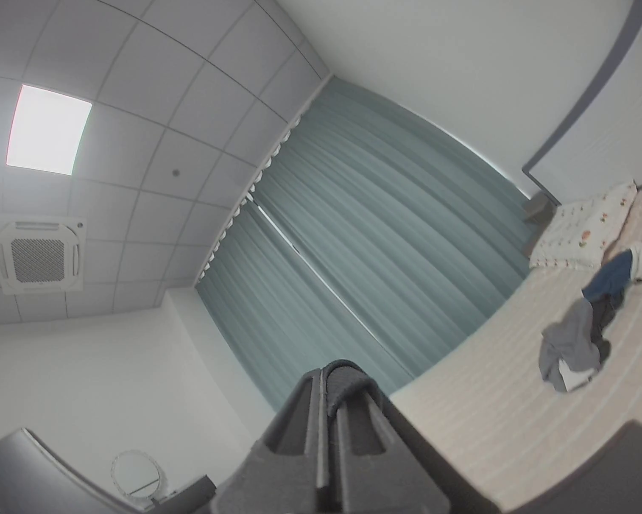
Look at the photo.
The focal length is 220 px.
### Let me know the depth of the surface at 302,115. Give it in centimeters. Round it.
217 centimeters

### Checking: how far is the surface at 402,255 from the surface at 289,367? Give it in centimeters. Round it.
164 centimeters

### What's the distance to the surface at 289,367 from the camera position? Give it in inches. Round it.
87 inches

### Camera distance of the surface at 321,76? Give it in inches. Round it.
77 inches

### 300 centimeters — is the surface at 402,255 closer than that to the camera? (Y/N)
Y

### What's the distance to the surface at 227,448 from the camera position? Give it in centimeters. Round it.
187 centimeters

